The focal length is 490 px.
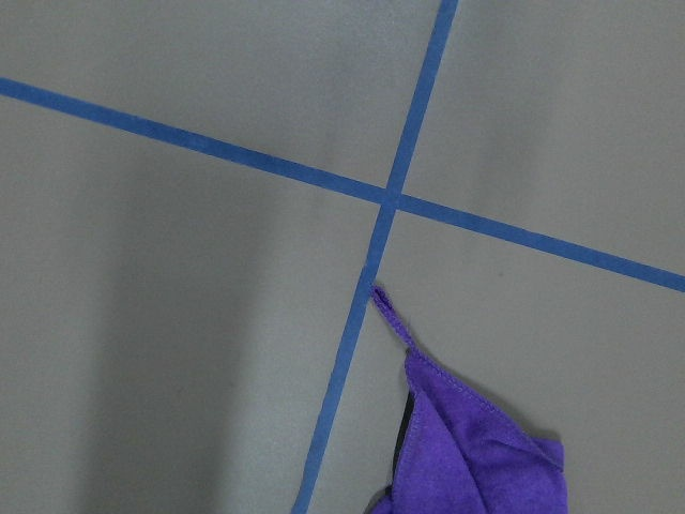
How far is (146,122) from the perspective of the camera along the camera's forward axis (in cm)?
29.5

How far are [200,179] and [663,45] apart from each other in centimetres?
29.9

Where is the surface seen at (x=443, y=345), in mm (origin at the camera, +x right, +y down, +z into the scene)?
(64, 58, 317)

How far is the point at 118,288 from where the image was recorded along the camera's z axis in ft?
0.991

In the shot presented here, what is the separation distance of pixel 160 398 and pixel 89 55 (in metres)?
0.211

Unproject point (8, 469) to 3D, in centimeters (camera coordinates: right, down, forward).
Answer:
(-20.9, 13.4, 30.6)

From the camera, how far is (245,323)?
30.8 cm

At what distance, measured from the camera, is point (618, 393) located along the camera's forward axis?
32.5cm

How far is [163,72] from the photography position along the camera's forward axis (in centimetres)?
29.4

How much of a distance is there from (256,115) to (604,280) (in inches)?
9.56

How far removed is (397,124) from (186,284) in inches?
6.39

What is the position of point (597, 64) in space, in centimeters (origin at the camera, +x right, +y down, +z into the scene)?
(15.8, -11.9, 30.7)

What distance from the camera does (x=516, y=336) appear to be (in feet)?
1.045

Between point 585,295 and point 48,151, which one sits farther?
point 585,295

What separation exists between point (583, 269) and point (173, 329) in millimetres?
261

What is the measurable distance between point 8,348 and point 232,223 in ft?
0.516

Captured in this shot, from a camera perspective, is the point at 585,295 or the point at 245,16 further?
the point at 585,295

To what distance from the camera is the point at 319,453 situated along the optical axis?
1.041ft

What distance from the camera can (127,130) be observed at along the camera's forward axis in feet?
0.967

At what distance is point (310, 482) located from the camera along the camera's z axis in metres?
0.318
